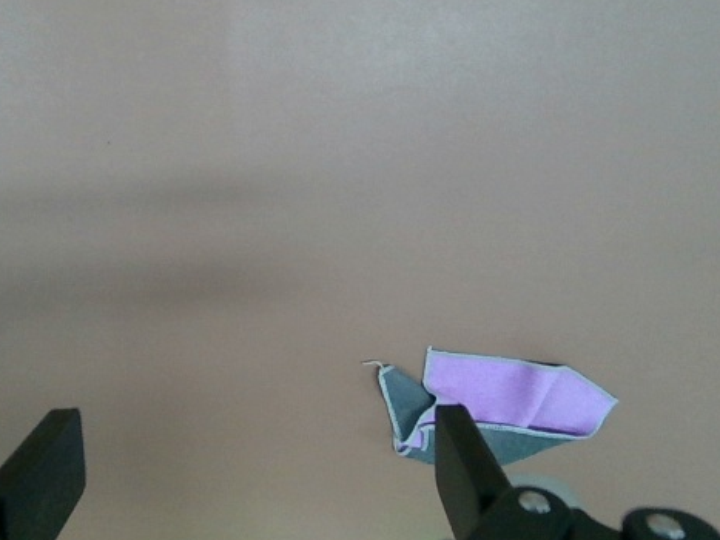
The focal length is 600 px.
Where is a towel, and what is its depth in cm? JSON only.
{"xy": [506, 397], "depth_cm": 66.4}
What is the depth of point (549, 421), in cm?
66.7
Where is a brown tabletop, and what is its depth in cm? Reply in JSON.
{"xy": [267, 53], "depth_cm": 61.0}
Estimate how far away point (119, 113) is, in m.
0.622
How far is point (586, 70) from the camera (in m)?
0.607
